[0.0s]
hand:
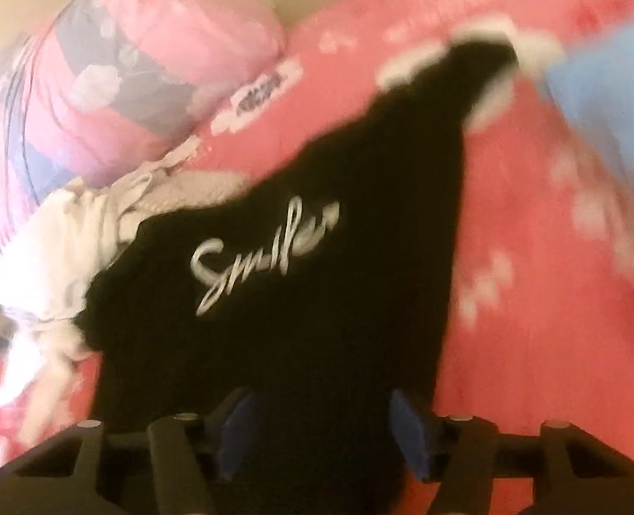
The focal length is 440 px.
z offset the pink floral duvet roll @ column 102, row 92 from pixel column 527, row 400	62.2cm
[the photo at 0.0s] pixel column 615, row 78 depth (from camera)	17.4cm
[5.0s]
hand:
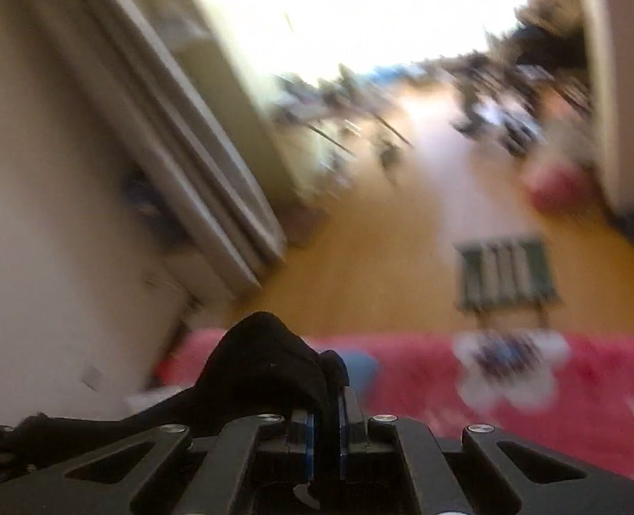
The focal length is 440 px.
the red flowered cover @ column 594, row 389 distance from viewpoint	67.9cm
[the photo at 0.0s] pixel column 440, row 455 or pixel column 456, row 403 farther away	pixel column 456, row 403
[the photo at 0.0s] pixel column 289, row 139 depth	57.4cm
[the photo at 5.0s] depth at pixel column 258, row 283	197.0cm
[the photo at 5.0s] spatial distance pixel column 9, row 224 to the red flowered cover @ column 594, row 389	167.3cm
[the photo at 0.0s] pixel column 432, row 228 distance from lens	28.3cm
